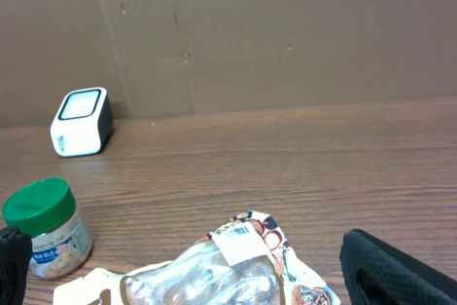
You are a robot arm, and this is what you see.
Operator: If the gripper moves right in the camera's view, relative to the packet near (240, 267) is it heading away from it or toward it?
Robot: Toward it
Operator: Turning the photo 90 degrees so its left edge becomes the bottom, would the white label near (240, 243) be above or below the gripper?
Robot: Above
